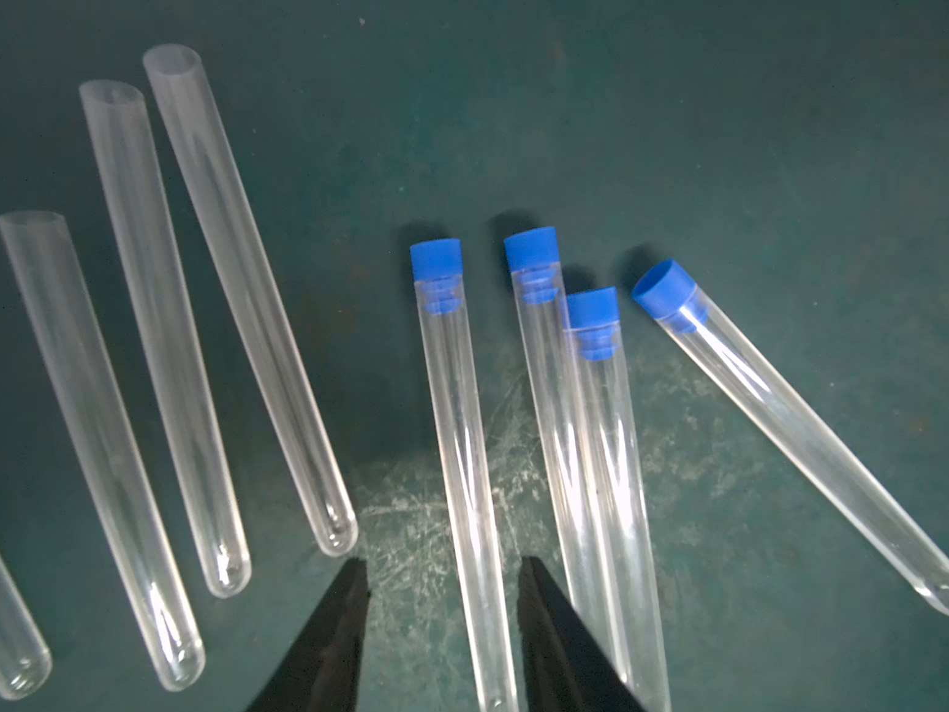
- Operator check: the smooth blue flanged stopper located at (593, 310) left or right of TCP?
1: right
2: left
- 1
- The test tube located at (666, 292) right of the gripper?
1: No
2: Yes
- 2
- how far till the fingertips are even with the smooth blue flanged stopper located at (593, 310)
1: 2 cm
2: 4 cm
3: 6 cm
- 3
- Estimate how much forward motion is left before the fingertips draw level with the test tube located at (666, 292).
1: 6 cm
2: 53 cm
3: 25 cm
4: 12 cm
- 1
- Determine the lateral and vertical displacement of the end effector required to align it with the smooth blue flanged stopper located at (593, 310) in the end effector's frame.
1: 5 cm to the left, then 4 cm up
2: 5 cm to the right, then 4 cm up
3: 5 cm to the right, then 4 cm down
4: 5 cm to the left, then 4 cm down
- 2
